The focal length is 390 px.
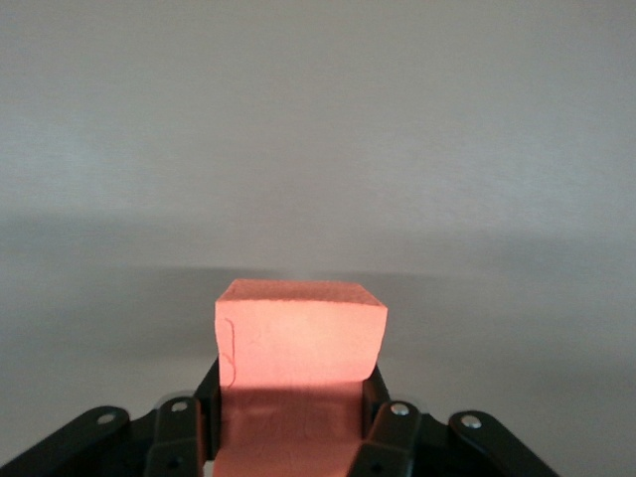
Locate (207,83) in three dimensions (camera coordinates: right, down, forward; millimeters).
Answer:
(-80, -111, 268)

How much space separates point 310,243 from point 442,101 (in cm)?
14.1

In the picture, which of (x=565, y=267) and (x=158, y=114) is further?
(x=565, y=267)

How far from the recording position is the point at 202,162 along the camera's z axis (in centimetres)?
27.2

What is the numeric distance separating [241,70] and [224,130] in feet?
0.144

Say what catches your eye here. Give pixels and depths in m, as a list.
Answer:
- orange block (298,343): 0.132 m

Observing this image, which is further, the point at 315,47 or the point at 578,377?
the point at 578,377

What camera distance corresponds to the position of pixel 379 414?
114mm

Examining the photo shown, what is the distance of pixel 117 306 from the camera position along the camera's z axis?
0.278 meters

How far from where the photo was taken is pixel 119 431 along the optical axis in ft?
0.357

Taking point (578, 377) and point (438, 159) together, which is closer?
point (438, 159)

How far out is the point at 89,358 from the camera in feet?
0.918

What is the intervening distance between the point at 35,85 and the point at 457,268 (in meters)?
0.326

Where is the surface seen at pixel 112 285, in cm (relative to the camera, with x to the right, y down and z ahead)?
(-15.0, 3.1, 27.6)

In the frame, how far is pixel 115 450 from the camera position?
0.104 meters

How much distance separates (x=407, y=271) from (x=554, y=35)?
203mm

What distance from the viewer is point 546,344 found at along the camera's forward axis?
0.300 metres

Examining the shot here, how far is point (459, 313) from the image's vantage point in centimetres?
29.3
